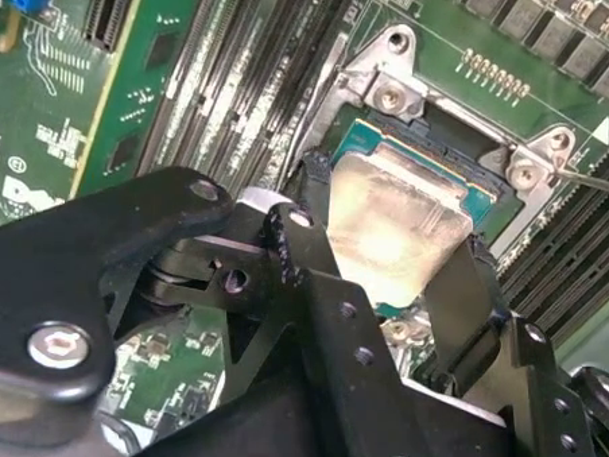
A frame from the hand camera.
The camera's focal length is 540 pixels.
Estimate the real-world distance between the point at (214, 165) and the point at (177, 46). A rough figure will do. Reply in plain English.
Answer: Taking depth into account, the point at (214, 165) and the point at (177, 46) are 4 centimeters apart.
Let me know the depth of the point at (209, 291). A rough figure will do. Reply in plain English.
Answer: In this image, the depth of the point at (209, 291) is roughly 10 centimeters.
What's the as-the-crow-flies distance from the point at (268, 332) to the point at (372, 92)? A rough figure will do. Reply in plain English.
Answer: Going straight from the point at (268, 332) to the point at (372, 92) covers 8 centimeters.
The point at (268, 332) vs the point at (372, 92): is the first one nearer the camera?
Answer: Yep
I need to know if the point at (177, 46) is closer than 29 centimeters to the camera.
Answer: Yep
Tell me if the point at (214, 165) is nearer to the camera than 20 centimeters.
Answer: Yep
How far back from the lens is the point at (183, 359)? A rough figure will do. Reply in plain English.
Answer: The z-distance from the camera to the point at (183, 359) is 21 centimeters.
